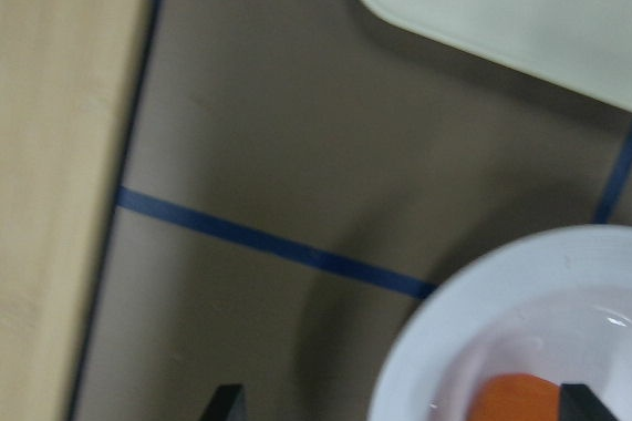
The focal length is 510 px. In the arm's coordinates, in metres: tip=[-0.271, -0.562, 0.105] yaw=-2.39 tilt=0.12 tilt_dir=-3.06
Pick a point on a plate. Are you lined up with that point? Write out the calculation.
Plate: at (599, 306)
Where the gripper would land: (363, 287)
Error right in the picture ≈ 0.119 m
Error up in the picture ≈ -0.011 m
Picture right, in the arm's axes = (cos(yaw), sin(yaw)) = (cos(-2.39), sin(-2.39)) = (-0.731, -0.683)
Picture up, in the arm's axes = (-sin(yaw), cos(yaw)) = (0.683, -0.731)
Move = error right × picture right + error up × picture up = 0.119 × (-0.731, -0.683) + (-0.011) × (0.683, -0.731) = (-0.095, -0.073) m
New position = tip + move = (-0.271, -0.562) + (-0.095, -0.073) = (-0.366, -0.635) m
Length of the move = √((-0.095)² + (-0.073)²) = 0.120 m
Lined up (within 0.02 m)? 0.120 ≥ 0.02, so no
